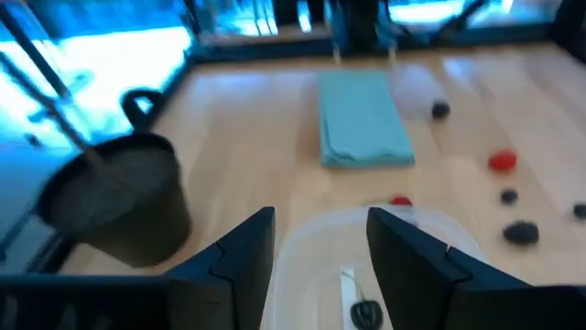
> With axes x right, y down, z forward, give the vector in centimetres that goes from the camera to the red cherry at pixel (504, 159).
[23.8, -1.0, 33.6]
